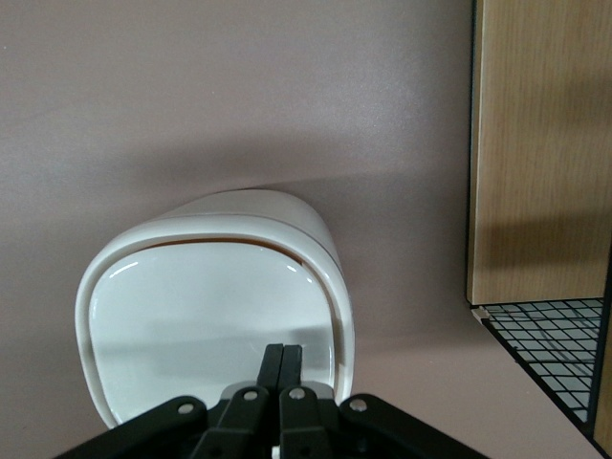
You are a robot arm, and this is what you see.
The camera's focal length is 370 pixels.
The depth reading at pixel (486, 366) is 0.33m.
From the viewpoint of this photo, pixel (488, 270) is 0.29m away.
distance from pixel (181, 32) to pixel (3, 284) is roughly 0.26m
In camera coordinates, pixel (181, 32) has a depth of 0.26m.
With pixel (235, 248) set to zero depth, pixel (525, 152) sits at 0.10m.
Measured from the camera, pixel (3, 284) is 0.31m away.
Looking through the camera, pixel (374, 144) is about 0.28m away.
